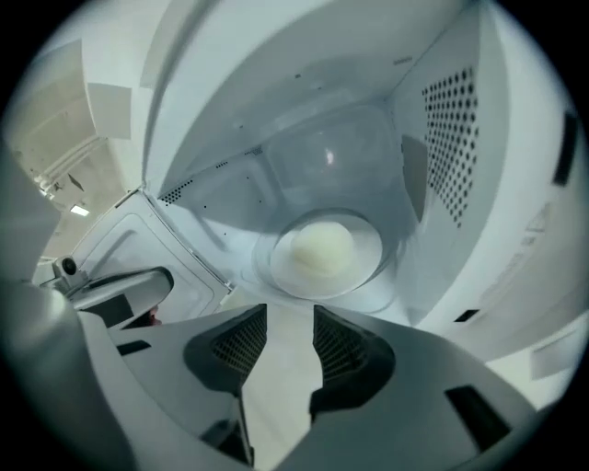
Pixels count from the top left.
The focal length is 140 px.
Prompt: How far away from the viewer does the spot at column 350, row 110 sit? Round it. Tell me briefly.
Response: The camera is separated from the spot at column 350, row 110 by 18cm.

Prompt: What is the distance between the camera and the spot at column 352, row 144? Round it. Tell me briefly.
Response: The estimated depth of the spot at column 352, row 144 from the camera is 23cm.

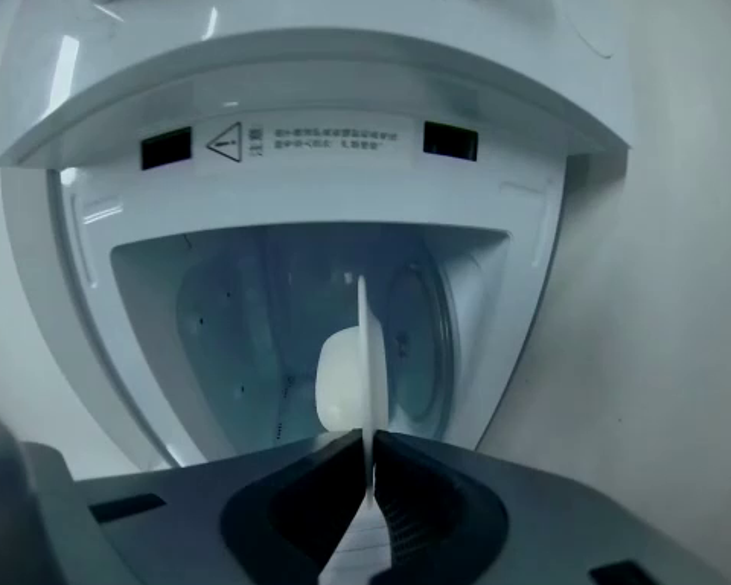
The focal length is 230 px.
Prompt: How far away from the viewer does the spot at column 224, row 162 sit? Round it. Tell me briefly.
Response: The camera is separated from the spot at column 224, row 162 by 7cm.

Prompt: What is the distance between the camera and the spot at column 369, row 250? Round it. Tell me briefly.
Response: The estimated depth of the spot at column 369, row 250 from the camera is 33cm.

